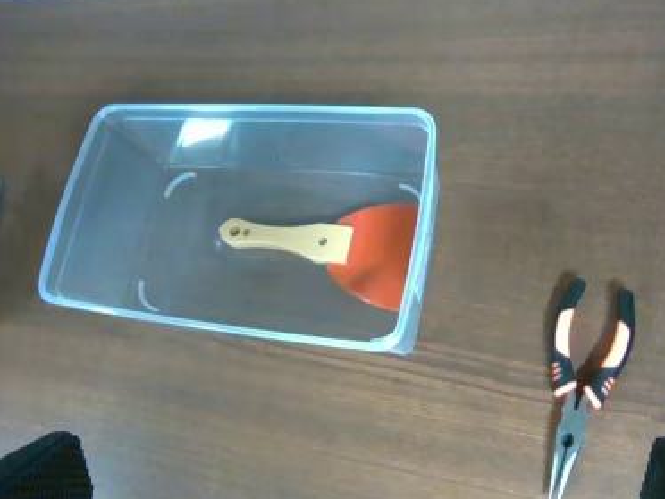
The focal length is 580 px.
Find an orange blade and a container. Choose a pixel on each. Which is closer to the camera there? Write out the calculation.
Orange blade: at (372, 272), depth: about 49.8 cm
Container: at (185, 165), depth: about 60.1 cm
Depths: 49.8 < 60.1
Closer: orange blade
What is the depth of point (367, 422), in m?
0.473
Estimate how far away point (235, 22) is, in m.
0.657
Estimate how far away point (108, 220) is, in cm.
54.4
